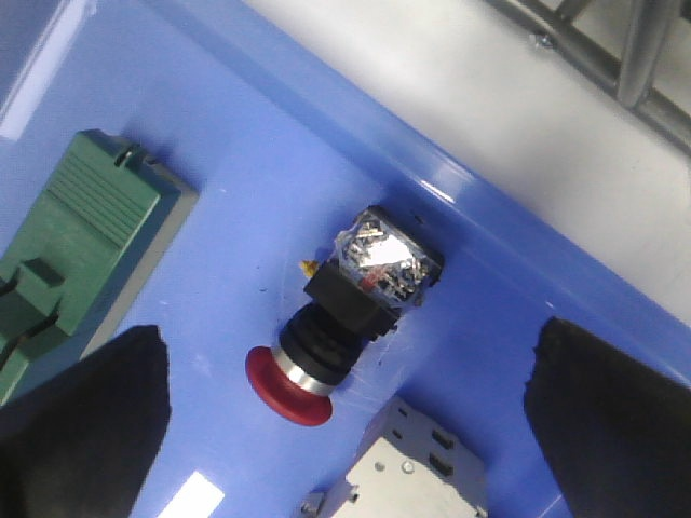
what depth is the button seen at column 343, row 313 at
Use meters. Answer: 0.183m
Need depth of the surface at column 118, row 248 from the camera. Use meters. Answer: 0.206m
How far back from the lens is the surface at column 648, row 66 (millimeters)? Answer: 140mm
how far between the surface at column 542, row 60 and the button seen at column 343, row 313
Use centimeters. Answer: 11.9cm
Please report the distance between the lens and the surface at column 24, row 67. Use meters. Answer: 0.242m
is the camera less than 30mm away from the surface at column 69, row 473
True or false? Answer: false
